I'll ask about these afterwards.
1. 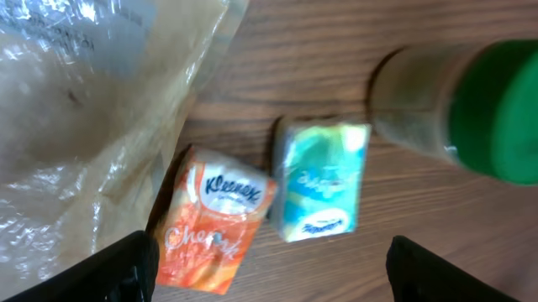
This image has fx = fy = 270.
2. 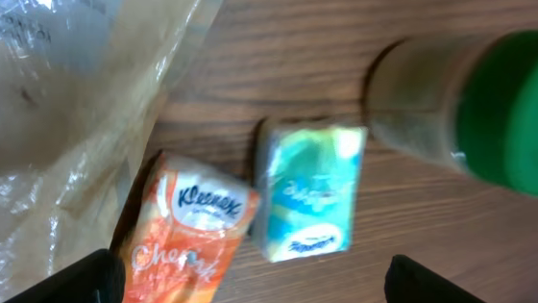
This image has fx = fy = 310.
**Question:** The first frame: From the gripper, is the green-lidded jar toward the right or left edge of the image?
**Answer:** right

